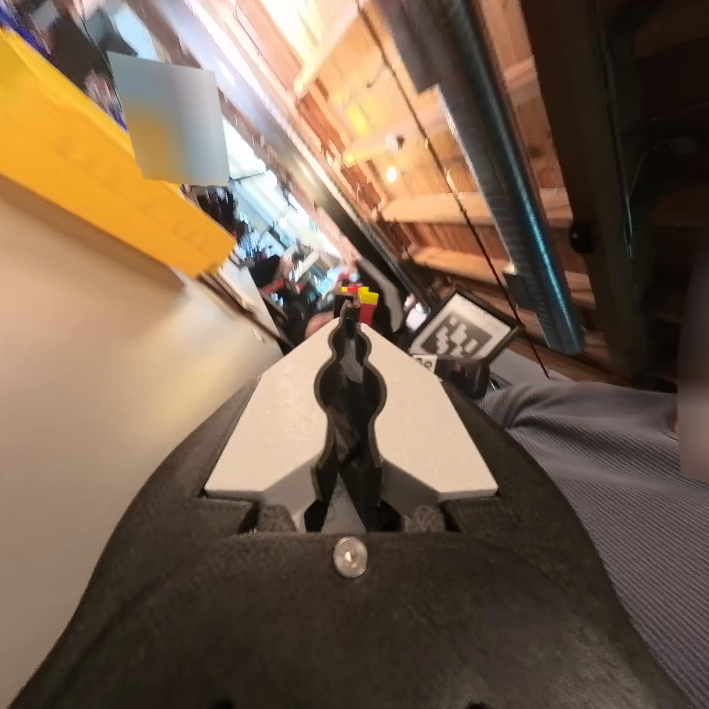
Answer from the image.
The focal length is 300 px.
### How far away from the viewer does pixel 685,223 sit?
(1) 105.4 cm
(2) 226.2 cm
2

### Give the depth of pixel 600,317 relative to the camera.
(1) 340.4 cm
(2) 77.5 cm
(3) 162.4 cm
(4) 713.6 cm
1

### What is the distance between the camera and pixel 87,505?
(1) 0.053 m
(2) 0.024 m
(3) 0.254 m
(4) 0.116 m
4

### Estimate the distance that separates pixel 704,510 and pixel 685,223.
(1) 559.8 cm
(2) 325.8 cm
2

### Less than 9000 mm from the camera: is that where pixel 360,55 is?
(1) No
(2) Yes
2

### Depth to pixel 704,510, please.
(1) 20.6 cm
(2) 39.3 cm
1

